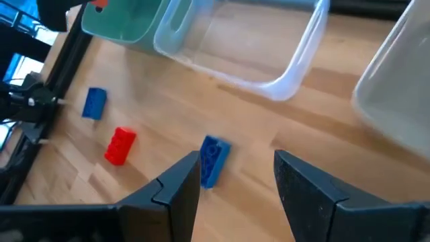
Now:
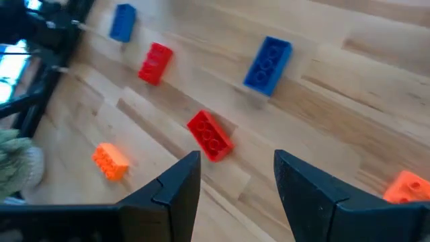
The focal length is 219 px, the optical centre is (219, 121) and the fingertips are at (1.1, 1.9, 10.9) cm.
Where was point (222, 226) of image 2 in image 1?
out of view
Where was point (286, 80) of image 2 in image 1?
[227, 172]
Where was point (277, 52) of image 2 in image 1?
[215, 150]
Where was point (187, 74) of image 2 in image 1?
[147, 157]
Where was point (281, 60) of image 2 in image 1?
[219, 158]
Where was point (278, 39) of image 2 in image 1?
[216, 139]
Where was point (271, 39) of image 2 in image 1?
[210, 138]
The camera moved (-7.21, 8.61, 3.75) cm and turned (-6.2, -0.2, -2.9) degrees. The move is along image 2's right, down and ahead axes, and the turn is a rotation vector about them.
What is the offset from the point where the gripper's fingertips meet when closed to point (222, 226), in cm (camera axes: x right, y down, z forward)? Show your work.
Same point in image 1: out of view, so can't triangulate
Estimated depth ≈ 27.5 cm
Right of the camera = (x − centre x) × depth ÷ focal length = (222 − 219) × 27.5 ÷ 219 = 0.4 cm
Down from the camera = (y − centre y) × depth ÷ focal length = (226 − 121) × 27.5 ÷ 219 = 13.2 cm
From the fingertips = (right, down, depth) − fingertips = (0.4, 13.2, 27.5) − (1.1, 1.9, 10.9) = (-0.7, 11.3, 16.6) cm
Would the fingertips close on that exact spot? no
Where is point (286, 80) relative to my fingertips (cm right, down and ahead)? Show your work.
Same point in image 1: (227, 172)
Lens distortion: small
With the camera's turn undone = (227, 172) rotated by (6.2, 0.2, 2.9) degrees = (226, 148)
Shift in y = 148 − 80 = 68 px
Pixels from centre = 148 − 121 = 27 px
Depth = (focal length × move down − pixels from centre × move ahead) ÷ shift = (219 × 8.61 − 27 × 3.75) ÷ 68 = (1885.59 − 101.25) ÷ 68 = 1784.34 ÷ 68 = 26.2 cm
Right of the camera = (x − centre x) × depth ÷ focal length = (286 − 219) × 26.2 ÷ 219 = 8.0 cm
Down from the camera = (y − centre y) × depth ÷ focal length = (80 − 121) × 26.2 ÷ 219 = -4.9 cm
From the fingertips = (right, down, depth) − fingertips = (8.0, -4.9, 26.2) − (1.1, 1.9, 10.9) = (6.9, -6.8, 15.3) cm
Would the fingertips close on that exact spot? no
